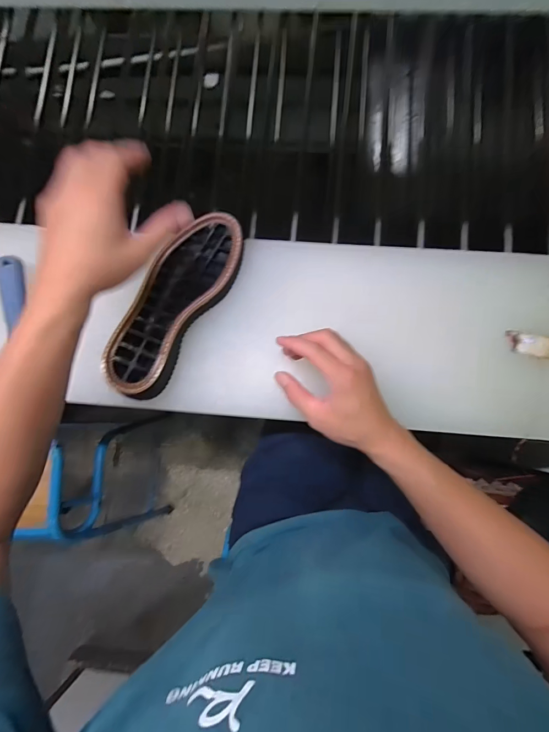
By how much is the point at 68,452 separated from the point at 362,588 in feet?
3.944

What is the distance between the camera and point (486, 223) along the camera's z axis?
1.671ft

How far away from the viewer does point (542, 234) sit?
50.3cm

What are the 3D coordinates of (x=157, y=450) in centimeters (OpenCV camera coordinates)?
(-39.4, 28.5, 115.7)

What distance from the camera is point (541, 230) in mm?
504

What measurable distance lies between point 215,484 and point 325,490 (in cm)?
78.3

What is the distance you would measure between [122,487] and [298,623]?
1092 mm

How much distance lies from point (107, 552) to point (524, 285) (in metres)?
1.372

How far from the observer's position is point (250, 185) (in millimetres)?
538

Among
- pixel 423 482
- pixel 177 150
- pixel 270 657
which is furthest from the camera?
pixel 177 150

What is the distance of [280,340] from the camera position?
39.5 centimetres

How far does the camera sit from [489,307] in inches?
17.46

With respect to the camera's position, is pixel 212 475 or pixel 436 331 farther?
pixel 212 475

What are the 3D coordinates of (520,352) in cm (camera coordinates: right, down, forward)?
(30.1, -1.6, 41.1)

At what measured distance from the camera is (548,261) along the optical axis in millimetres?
427

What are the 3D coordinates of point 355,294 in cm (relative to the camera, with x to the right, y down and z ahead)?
(12.8, -11.2, 53.5)

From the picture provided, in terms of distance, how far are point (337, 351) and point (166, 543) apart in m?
1.040

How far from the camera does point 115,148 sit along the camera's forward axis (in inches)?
12.67

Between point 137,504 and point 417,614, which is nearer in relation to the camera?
point 417,614

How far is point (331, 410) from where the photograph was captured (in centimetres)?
36.9

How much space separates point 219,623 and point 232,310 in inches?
14.84

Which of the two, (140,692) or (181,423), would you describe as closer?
(140,692)

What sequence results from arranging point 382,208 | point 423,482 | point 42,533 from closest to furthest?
point 423,482, point 382,208, point 42,533
